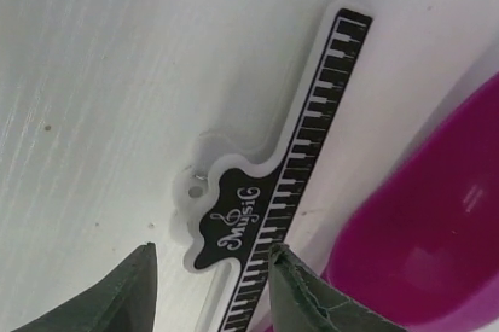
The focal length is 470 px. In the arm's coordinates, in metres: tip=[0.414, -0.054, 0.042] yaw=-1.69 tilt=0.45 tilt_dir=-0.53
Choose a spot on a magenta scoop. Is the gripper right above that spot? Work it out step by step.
Magenta scoop: at (462, 228)
Where the gripper would land: (208, 240)
Error right in the picture ≈ 0.081 m
Error up in the picture ≈ 0.006 m
Picture right, in the arm's axes = (cos(yaw), sin(yaw)) = (cos(-1.69), sin(-1.69)) = (-0.119, -0.993)
Picture up, in the arm's axes = (-sin(yaw), cos(yaw)) = (0.993, -0.119)
Move = error right × picture right + error up × picture up = 0.081 × (-0.119, -0.993) + 0.006 × (0.993, -0.119) = (-0.004, -0.081) m
Target = tip + move = (0.414, -0.054) + (-0.004, -0.081) = (0.410, -0.135) m
Distance to move = √((-0.004)² + (-0.081)²) = 0.081 m
Lined up (within 0.02 m)? 0.081 ≥ 0.02, so no
